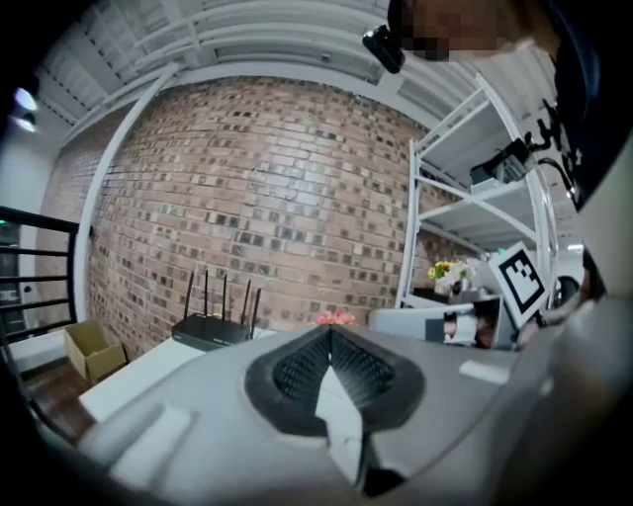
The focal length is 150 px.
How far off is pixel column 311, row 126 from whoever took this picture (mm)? In this image, the depth of pixel column 311, row 126 is roughly 684mm.
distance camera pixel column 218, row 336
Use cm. Relative to the camera, pixel column 218, row 336 sits at a depth of 38.4cm.
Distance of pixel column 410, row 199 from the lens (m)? The camera is separated from pixel column 410, row 199 by 0.702m.
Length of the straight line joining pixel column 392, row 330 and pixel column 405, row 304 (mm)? Straight-line distance, pixel column 392, row 330 to pixel column 405, row 304: 662mm.
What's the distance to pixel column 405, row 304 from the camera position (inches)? In camera coordinates, pixel column 405, row 304 has a depth of 25.4in.
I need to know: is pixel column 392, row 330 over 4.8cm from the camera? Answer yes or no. Yes.
